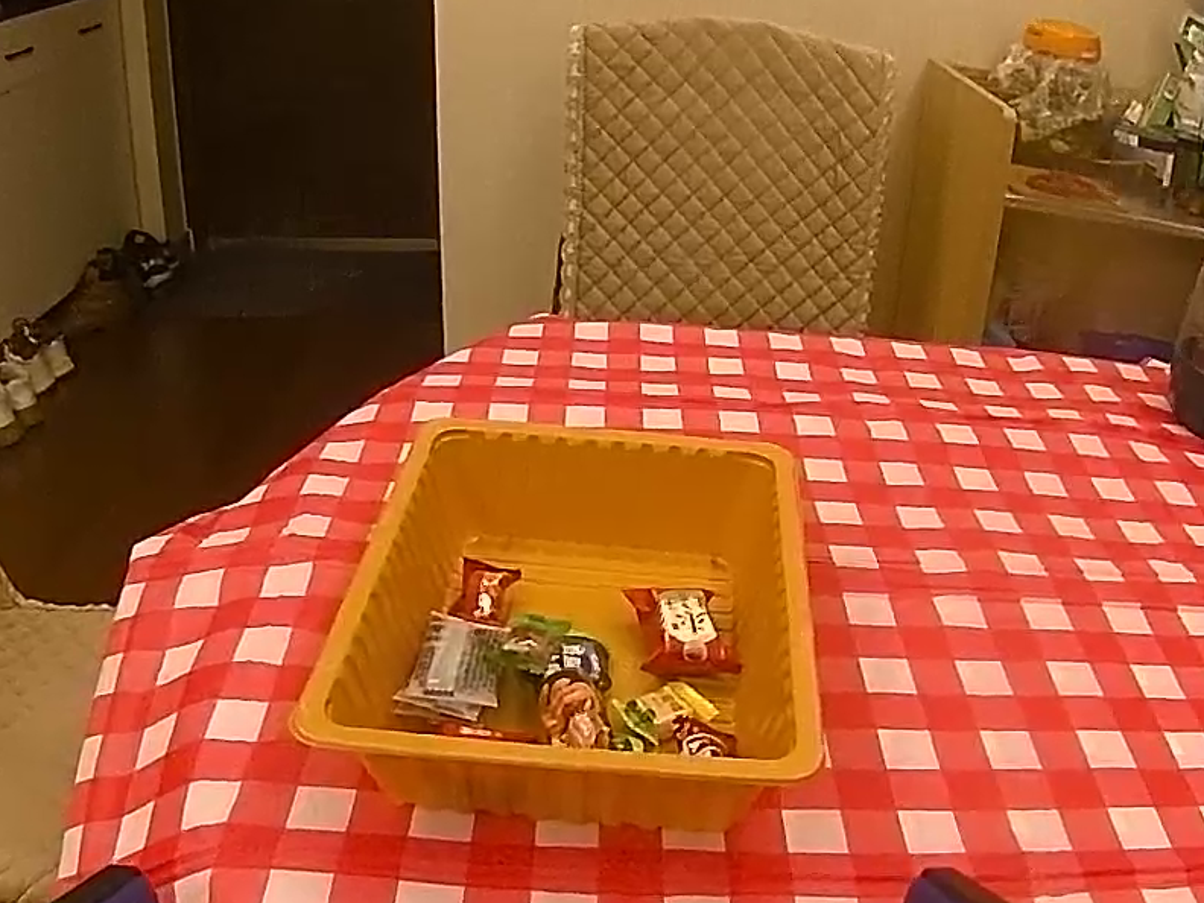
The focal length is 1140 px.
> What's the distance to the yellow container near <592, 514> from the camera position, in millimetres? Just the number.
669
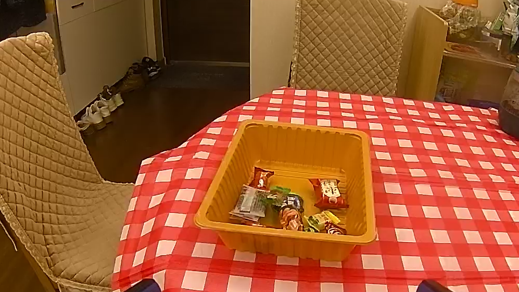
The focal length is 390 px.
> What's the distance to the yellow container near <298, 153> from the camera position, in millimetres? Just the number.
671
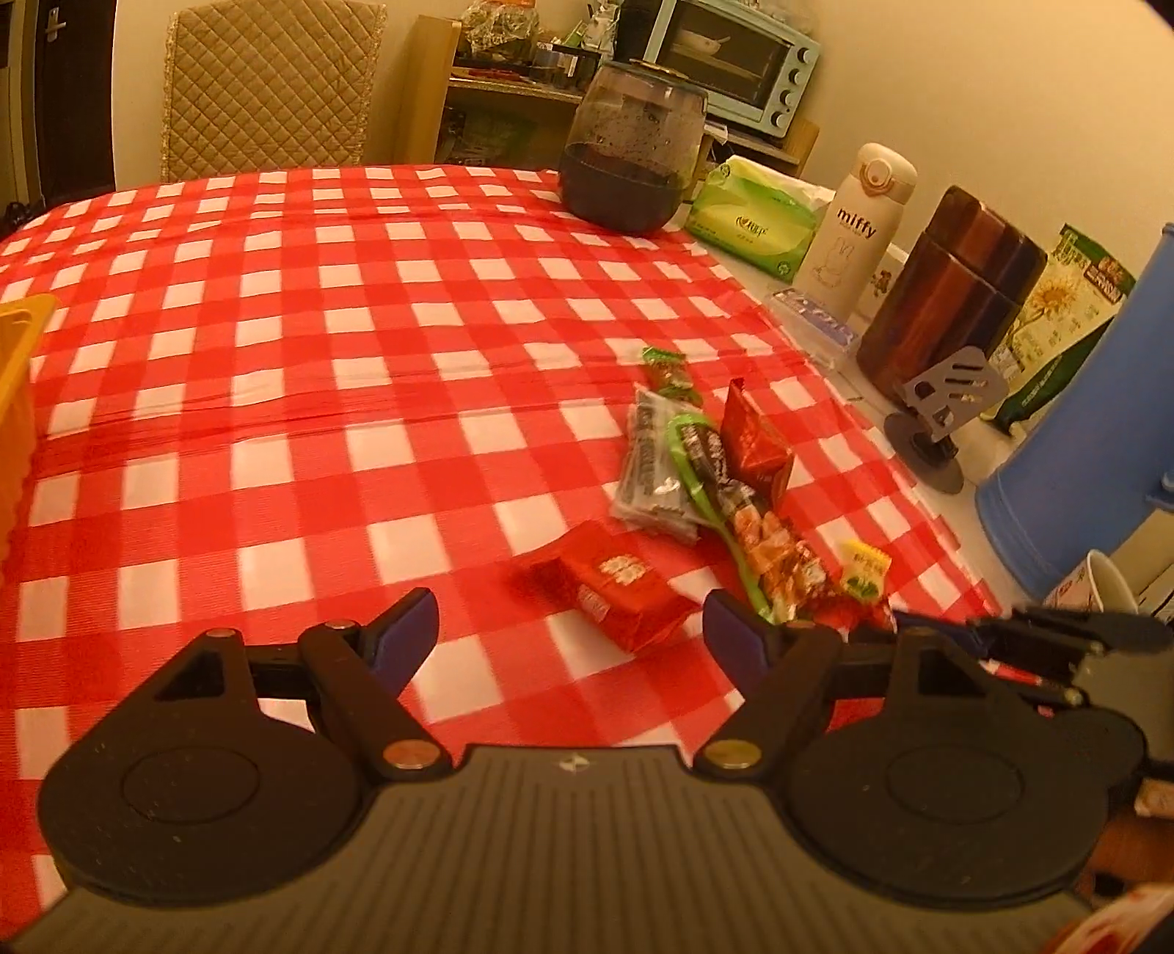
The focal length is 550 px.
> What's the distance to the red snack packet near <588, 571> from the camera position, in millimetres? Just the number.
198
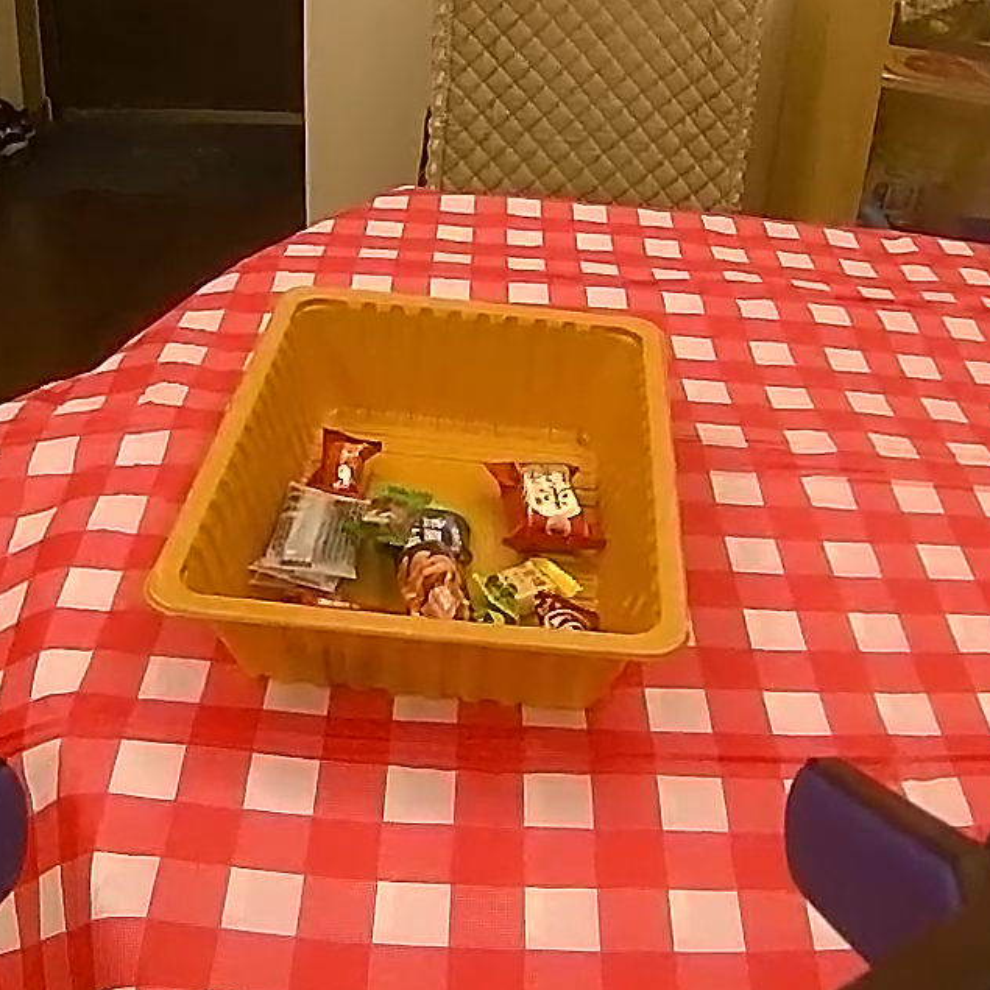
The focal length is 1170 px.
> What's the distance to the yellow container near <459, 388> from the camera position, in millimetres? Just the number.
674
